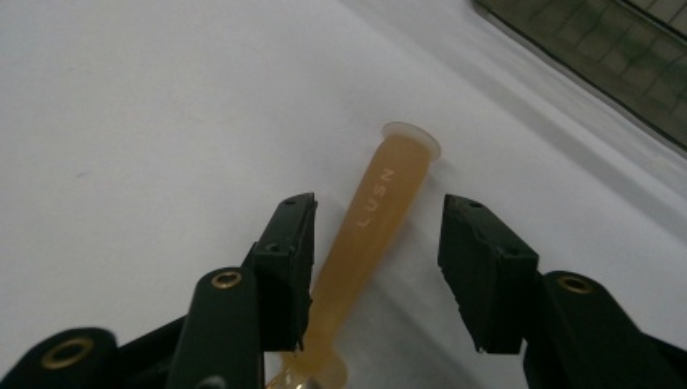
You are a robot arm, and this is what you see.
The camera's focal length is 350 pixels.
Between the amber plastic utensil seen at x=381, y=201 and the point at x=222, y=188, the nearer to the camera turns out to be the amber plastic utensil seen at x=381, y=201.
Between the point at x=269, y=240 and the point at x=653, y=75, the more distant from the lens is the point at x=653, y=75.
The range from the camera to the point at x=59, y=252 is 113 mm.
